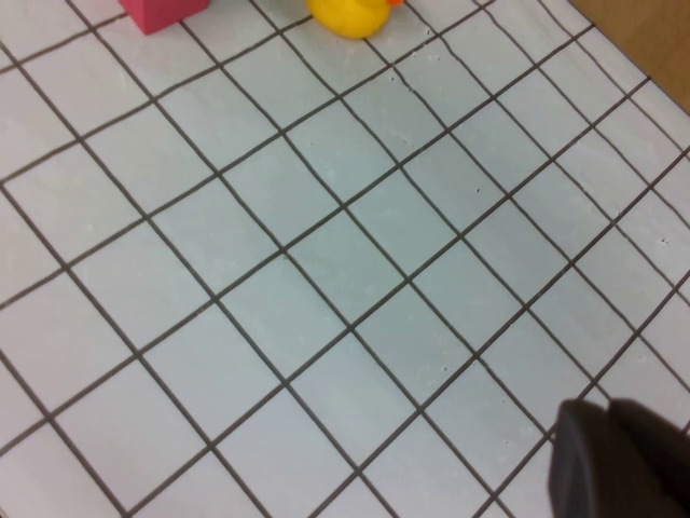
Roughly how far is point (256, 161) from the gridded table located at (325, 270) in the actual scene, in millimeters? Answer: Just about 64 mm.
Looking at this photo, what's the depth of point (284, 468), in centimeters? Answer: Point (284, 468) sits about 27.1 cm away.
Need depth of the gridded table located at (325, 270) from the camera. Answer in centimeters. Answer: Looks like 30.7 cm.
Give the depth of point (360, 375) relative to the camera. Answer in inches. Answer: Somewhere near 11.6 in.
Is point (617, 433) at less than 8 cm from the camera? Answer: no
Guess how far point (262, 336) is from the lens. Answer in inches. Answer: I'd say 11.3 in.
